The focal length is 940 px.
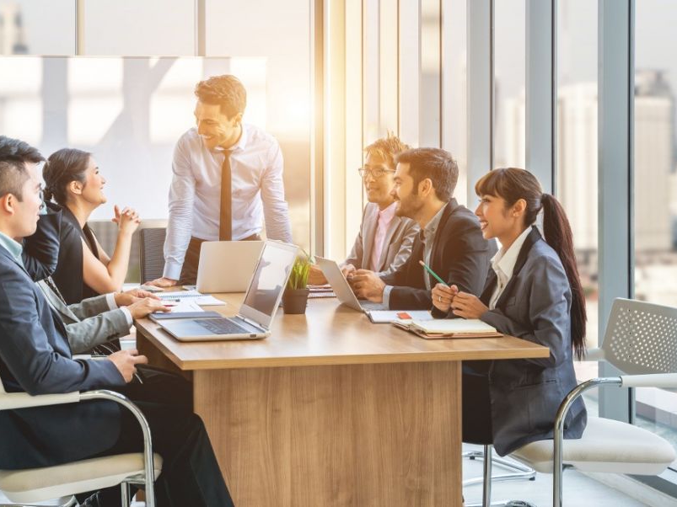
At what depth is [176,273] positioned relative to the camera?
5.12 m

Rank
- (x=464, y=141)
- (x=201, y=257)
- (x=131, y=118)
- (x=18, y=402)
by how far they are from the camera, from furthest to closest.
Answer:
(x=131, y=118) > (x=464, y=141) > (x=201, y=257) > (x=18, y=402)

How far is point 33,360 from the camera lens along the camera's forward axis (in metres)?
2.49

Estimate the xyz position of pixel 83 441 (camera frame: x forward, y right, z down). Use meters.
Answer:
(2.59, -0.70, 0.52)

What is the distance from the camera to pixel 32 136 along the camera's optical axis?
716cm

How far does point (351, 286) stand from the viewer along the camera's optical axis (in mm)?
4023

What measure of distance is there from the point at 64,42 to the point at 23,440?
5.70m

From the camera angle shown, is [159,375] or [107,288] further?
[107,288]

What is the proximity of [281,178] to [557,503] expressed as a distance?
3754 millimetres

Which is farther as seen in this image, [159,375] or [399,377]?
[159,375]

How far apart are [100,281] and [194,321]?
101 cm

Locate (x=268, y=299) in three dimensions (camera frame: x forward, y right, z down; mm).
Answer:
(3226, -240, 158)

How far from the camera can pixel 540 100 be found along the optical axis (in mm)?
4665

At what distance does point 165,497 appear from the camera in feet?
8.78

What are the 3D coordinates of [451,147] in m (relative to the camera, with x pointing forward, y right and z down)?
(5.69, 0.68, -0.64)

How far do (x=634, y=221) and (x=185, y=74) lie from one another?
4.32 metres

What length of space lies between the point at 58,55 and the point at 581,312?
5.37 meters

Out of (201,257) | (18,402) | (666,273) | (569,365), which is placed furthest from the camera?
(201,257)

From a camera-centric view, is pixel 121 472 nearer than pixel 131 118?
Yes

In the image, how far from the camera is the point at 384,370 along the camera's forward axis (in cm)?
284

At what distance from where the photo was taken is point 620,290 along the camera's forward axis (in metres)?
4.09

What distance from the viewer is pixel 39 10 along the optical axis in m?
7.57

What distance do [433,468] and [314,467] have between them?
1.22ft
